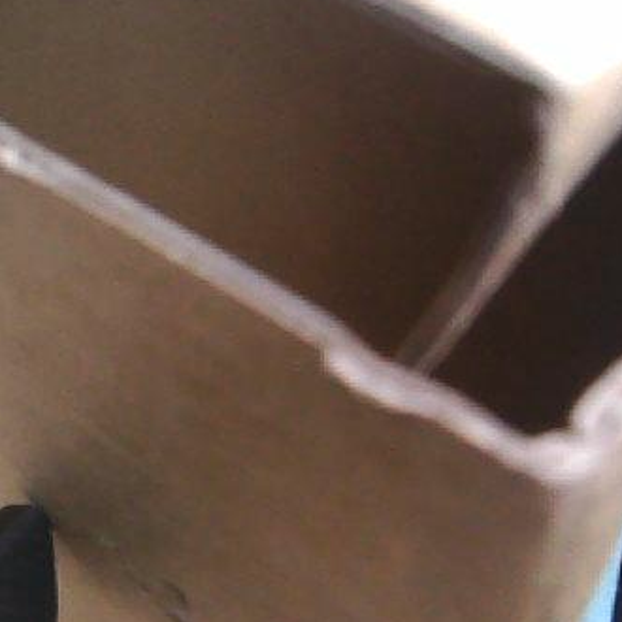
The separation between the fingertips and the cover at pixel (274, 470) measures 5 centimetres.
